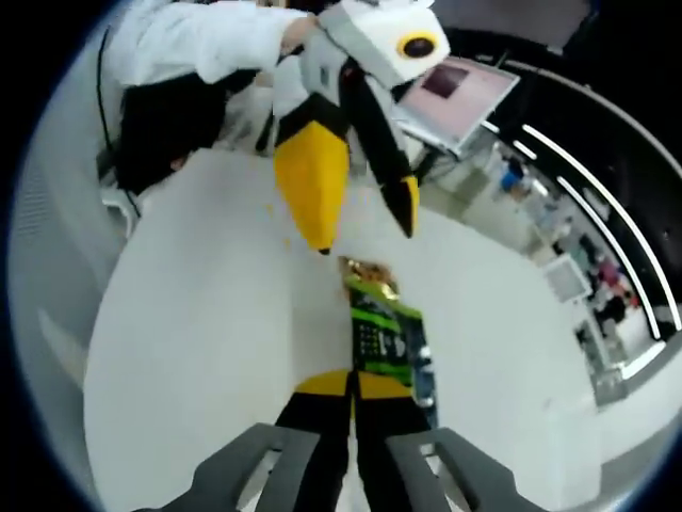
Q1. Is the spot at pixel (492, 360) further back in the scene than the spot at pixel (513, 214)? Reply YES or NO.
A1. NO.

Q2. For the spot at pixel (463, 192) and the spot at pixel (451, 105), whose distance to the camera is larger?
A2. spot at pixel (463, 192)

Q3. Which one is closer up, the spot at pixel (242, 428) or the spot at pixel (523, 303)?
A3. spot at pixel (242, 428)

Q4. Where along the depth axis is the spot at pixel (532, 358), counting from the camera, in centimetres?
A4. 29.1

